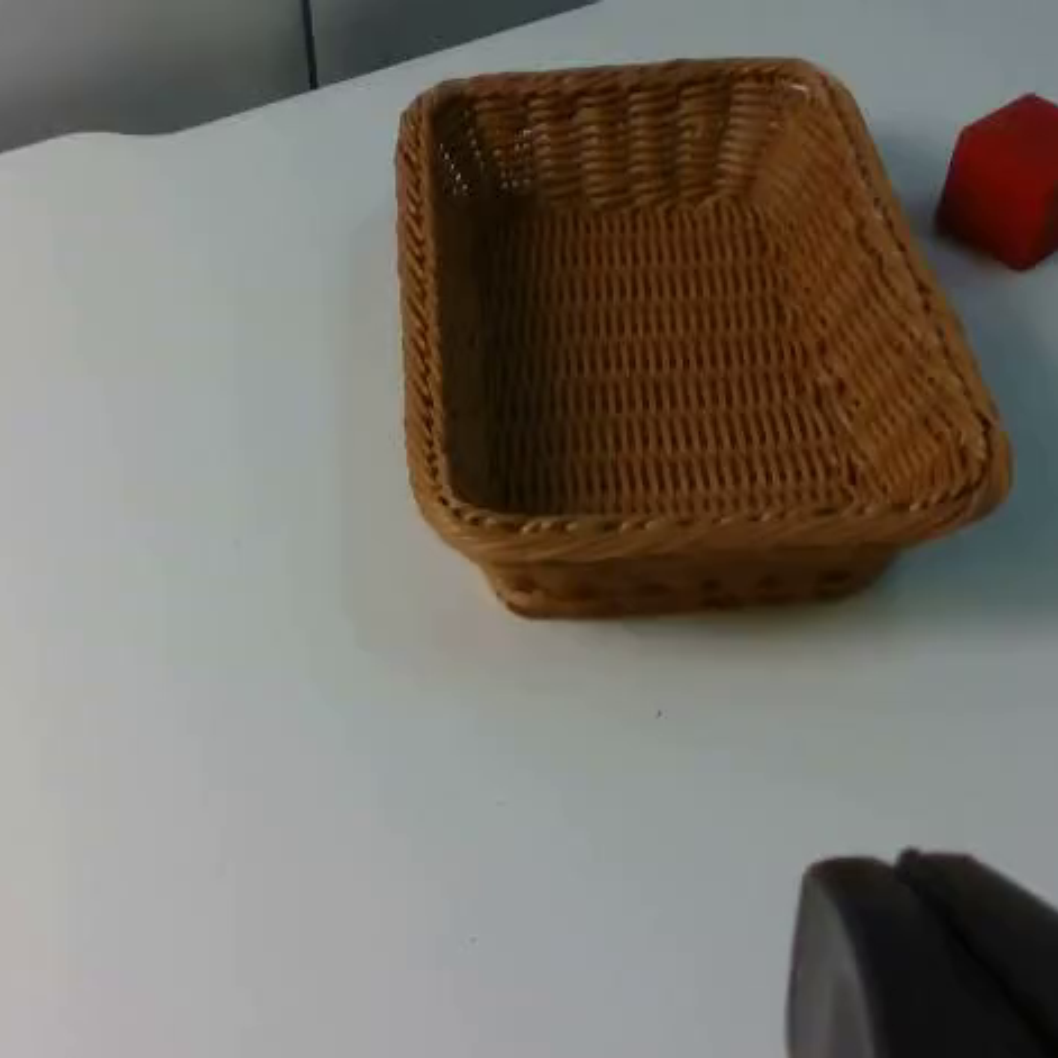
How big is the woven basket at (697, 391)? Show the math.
Actual size ≈ 19.9 cm
Opposite edges: (405, 357), (954, 314)
Size in the image = sqrt((954 - 405)^2 + (357 - 314)^2) = 551 px
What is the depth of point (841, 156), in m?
0.580
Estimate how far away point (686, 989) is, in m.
0.415
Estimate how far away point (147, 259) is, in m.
0.687
